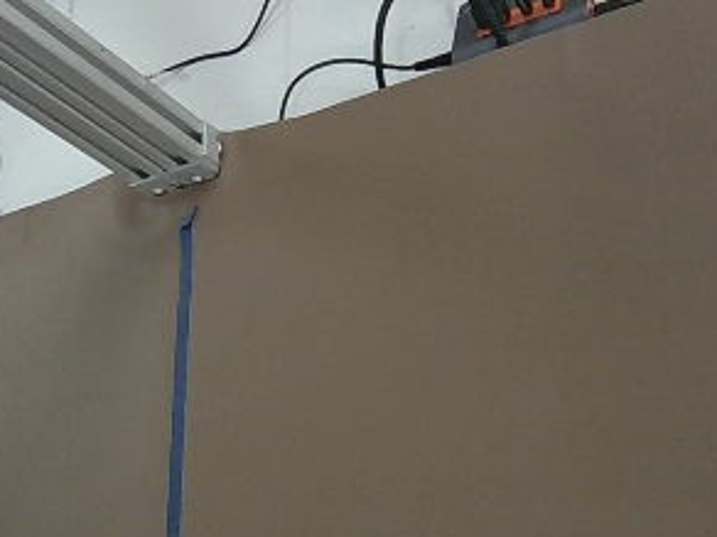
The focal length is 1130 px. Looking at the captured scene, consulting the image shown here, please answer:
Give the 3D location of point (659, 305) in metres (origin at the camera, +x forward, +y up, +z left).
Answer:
(0.570, -0.017, -0.142)

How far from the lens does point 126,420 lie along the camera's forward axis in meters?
0.713

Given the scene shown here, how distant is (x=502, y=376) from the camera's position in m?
0.597

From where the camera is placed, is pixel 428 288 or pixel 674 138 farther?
pixel 428 288

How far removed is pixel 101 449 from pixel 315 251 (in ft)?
0.623

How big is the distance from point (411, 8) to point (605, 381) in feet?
1.266

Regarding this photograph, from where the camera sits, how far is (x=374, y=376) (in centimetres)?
63.4

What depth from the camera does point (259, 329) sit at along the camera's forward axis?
686 mm

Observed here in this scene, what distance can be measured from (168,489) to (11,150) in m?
0.495

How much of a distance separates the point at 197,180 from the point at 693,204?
31.6 cm

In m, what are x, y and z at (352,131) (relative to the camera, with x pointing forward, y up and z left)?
(0.704, 0.085, 0.004)

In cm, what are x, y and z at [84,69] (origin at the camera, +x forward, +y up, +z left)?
(63.6, 11.4, 15.6)

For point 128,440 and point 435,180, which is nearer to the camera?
point 435,180

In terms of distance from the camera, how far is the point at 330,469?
2.058 ft

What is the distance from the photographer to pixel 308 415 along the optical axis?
2.122 ft

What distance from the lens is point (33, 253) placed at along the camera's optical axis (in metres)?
0.817

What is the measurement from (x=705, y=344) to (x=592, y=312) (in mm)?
56

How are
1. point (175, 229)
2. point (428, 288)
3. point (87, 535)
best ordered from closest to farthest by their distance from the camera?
point (428, 288) → point (87, 535) → point (175, 229)

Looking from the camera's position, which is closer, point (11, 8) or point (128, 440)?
point (11, 8)

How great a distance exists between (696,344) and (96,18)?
2.289ft

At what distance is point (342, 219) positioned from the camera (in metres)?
0.685

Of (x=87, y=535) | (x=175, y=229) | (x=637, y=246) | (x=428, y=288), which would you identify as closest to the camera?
(x=637, y=246)

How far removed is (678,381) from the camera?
55.2cm
